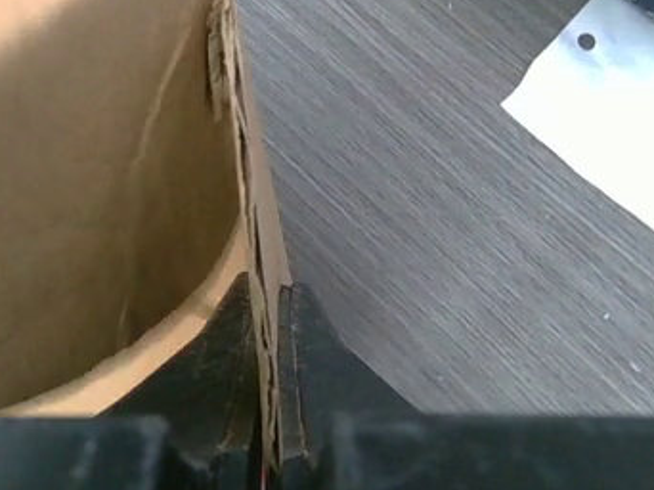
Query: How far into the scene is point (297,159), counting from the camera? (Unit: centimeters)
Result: Point (297,159) sits about 32.9 centimeters away.
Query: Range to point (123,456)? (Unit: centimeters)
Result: The depth is 4.1 centimeters.
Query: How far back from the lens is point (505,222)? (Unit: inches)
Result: About 12.5 inches.
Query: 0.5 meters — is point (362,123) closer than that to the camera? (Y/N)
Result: Y.
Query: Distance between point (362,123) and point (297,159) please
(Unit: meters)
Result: About 0.033 meters.
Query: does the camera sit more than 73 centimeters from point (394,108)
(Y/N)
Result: N.
